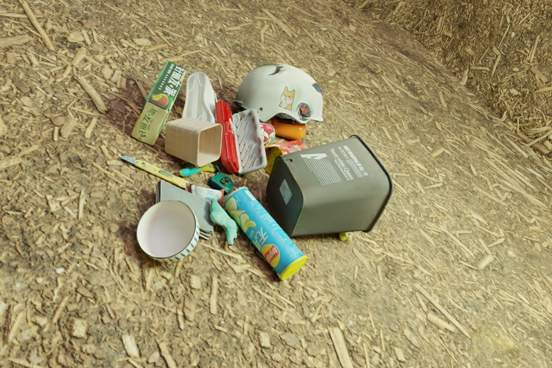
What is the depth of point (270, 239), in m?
0.99
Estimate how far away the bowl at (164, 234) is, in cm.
89.8
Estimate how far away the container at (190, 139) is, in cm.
113.4
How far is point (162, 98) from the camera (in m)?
1.17
